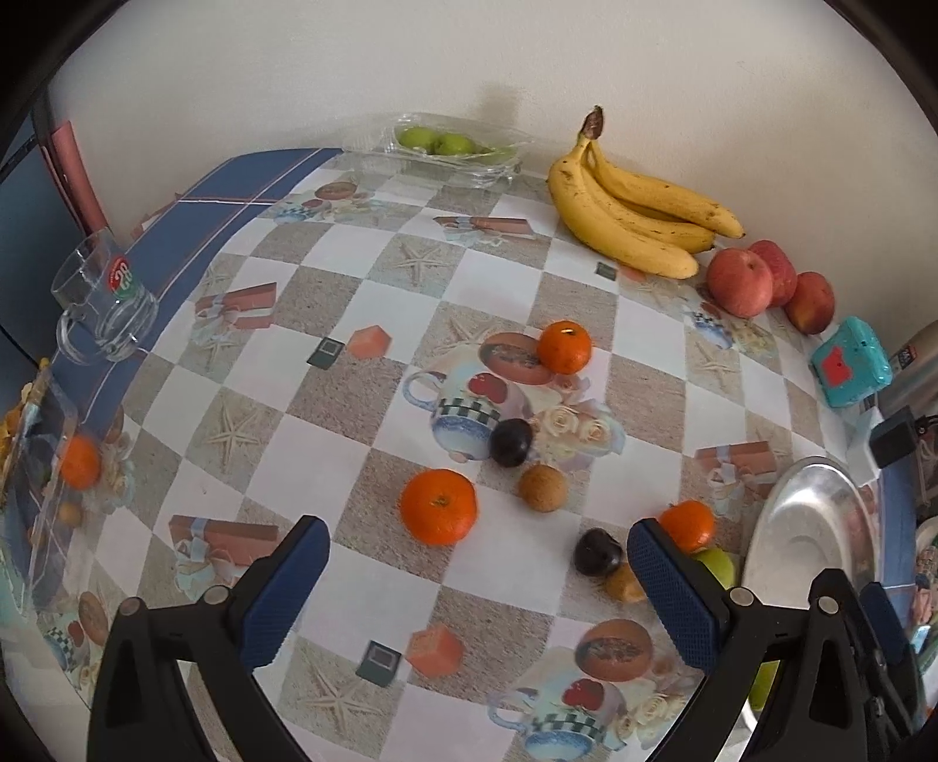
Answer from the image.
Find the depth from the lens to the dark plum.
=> The depth of the dark plum is 19.3 cm.
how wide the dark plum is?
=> The estimated width of the dark plum is 2.5 cm.
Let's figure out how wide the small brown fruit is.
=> The physical width of the small brown fruit comes out to 2.8 cm.
